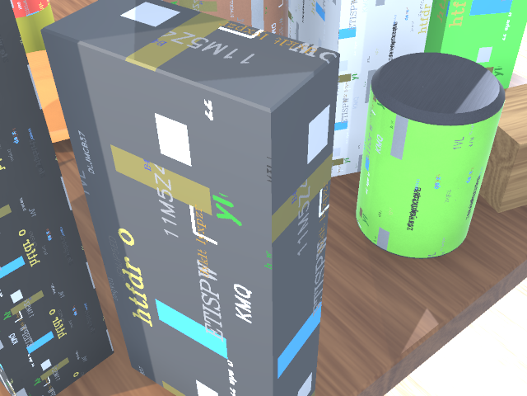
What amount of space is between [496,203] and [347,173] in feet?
0.34

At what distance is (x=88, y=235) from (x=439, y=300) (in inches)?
9.05

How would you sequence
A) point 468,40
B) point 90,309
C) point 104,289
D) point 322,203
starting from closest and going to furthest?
point 322,203, point 90,309, point 104,289, point 468,40

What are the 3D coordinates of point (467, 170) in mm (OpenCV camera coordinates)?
(114, -15, 347)

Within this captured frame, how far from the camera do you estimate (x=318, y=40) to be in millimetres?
421

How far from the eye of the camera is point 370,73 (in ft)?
1.33

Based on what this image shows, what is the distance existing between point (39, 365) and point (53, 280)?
0.05 metres

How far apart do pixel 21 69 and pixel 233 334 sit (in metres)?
0.13

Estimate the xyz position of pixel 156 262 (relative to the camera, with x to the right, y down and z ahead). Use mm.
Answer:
(-44, 26, 254)

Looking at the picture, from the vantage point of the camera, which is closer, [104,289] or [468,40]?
[104,289]

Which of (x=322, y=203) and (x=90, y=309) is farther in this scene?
(x=90, y=309)

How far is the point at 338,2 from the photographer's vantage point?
373 millimetres

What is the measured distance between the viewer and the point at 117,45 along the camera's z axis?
0.20 metres

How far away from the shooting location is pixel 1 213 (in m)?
0.25

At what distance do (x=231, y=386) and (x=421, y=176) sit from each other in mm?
157

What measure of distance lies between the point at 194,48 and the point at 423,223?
22.0cm

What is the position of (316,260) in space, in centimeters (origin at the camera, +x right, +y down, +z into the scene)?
(2.1, 2.5, 24.5)

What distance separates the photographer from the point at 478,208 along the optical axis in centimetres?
43.0

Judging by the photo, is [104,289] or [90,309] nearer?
[90,309]

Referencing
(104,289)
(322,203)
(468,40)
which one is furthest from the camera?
(468,40)

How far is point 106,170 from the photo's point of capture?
0.23 meters

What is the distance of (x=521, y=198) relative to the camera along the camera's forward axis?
16.75 inches

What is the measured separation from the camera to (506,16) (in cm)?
40.2
